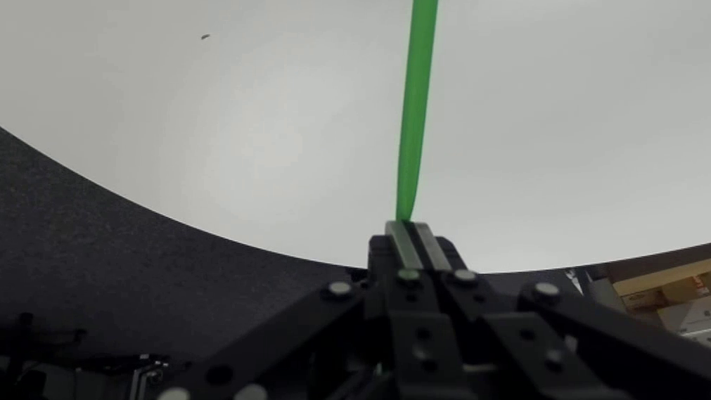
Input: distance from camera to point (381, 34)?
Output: 14.4 inches
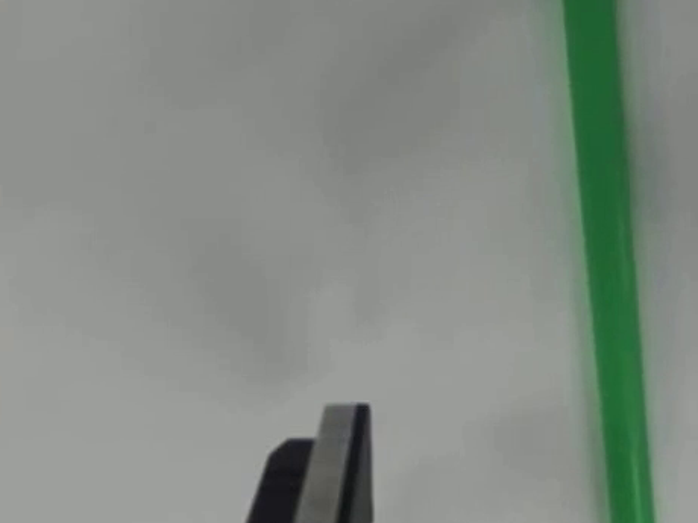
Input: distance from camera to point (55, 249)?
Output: 7.0 inches
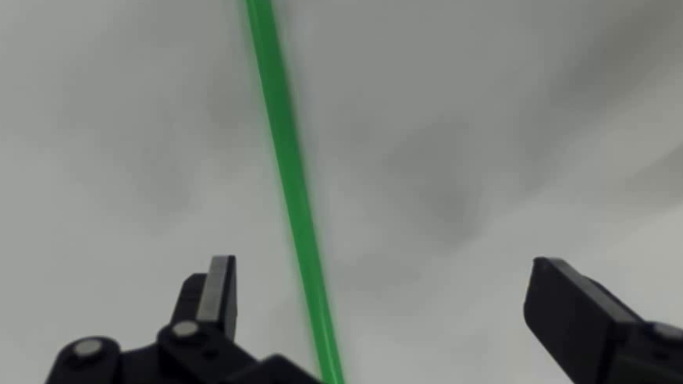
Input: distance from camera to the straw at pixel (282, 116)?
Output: 6.8 inches
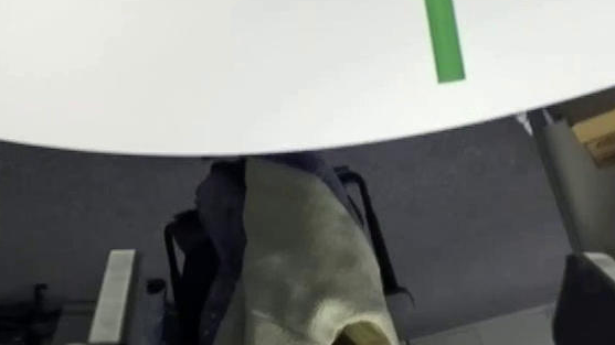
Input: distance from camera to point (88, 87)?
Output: 23.6 inches
